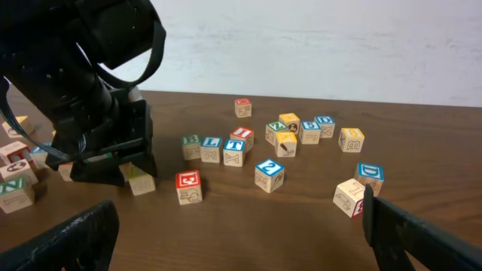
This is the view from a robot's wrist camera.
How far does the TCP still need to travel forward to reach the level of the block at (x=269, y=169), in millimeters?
207 millimeters
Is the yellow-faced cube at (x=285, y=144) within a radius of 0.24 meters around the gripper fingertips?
no
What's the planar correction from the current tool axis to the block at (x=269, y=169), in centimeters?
right by 4.0 centimeters, then down by 10.8 centimeters
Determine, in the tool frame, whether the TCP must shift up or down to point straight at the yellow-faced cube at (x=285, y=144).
down
